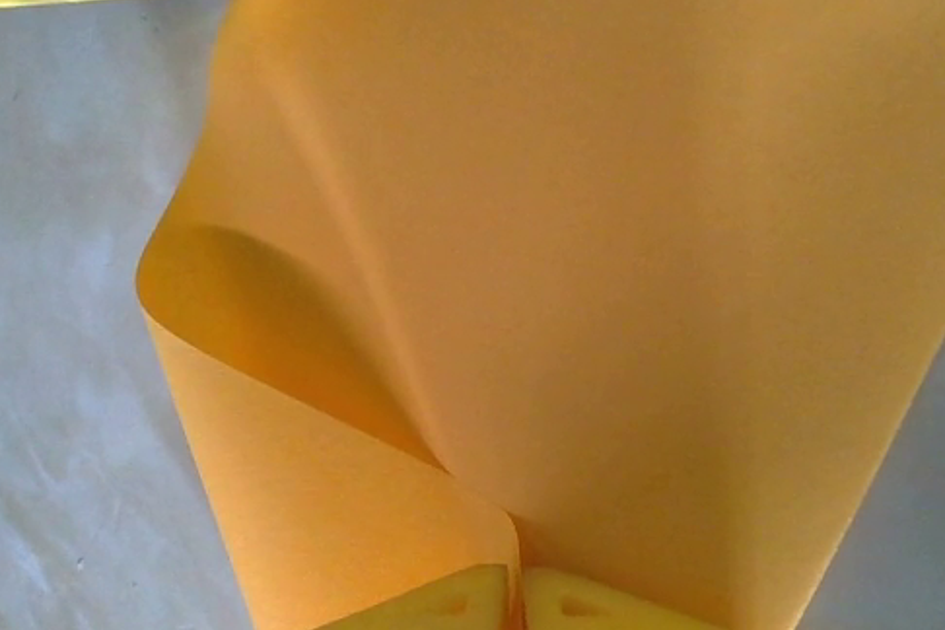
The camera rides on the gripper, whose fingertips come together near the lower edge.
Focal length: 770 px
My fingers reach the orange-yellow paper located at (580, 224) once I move 7 millimetres to the right, 45 millimetres up and 11 millimetres forward.
